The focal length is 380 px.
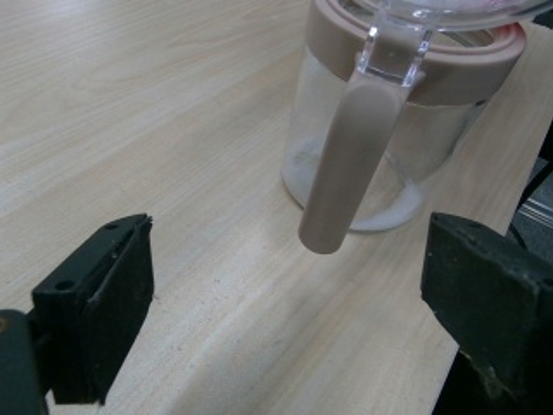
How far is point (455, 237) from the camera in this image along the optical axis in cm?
8.6

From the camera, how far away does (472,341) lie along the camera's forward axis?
0.265 feet

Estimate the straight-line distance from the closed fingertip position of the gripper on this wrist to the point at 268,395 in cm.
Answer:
6.4

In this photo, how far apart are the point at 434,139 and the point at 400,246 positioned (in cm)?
6.0

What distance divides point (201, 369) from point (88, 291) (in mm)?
85

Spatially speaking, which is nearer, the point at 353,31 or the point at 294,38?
the point at 353,31

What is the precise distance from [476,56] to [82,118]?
20.1 cm

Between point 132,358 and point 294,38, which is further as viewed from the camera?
point 294,38

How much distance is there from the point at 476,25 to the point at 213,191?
132 millimetres

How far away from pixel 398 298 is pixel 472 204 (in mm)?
85

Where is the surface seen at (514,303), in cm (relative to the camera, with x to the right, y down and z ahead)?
(4.2, 1.7, 6.9)

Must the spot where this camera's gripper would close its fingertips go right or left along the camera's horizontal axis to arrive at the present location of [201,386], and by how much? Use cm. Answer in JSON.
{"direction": "left", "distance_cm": 3.2}

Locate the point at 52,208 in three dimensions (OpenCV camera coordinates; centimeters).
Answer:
(-10.5, 0.0, 17.0)

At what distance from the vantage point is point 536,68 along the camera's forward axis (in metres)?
0.354

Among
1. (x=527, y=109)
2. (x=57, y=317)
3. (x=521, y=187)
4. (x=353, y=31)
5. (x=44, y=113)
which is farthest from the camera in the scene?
(x=527, y=109)

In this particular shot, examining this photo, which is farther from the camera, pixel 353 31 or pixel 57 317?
pixel 353 31

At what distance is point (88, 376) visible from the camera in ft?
0.205

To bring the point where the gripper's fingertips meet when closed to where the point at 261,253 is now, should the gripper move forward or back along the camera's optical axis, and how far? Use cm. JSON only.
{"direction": "forward", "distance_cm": 6.0}

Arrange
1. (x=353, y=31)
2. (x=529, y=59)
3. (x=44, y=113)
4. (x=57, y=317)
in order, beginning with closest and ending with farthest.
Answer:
1. (x=57, y=317)
2. (x=353, y=31)
3. (x=44, y=113)
4. (x=529, y=59)

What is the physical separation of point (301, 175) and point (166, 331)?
0.307ft

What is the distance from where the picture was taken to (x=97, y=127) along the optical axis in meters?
0.211

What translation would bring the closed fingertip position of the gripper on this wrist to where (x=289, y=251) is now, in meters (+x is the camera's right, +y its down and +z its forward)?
(0.001, 0.014, 0.064)

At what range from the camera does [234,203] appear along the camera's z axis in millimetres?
190

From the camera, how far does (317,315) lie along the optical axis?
0.157 metres

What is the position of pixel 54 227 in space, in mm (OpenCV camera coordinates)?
(-100, 9, 163)

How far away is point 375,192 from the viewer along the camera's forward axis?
0.170 m

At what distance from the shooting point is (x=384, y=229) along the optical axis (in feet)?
0.619
